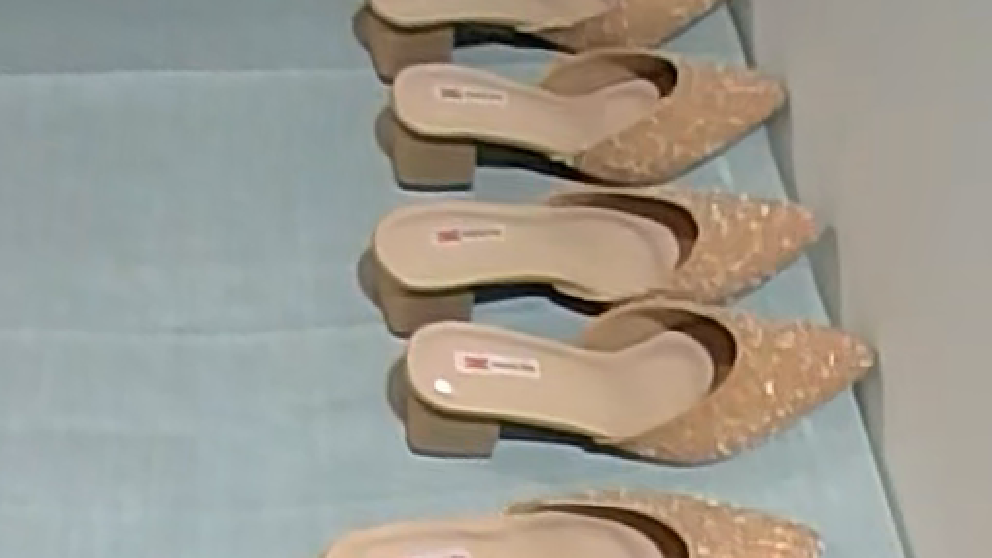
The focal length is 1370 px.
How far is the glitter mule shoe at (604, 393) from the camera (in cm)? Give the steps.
Edges: (394, 375), (866, 375)
True size across the view: about 25.1 cm
Apparent size = 866 - 394 = 472 px
Depth = focal length * true size / apparent size = 1370 * 25.1 / 472 = 72.9 cm
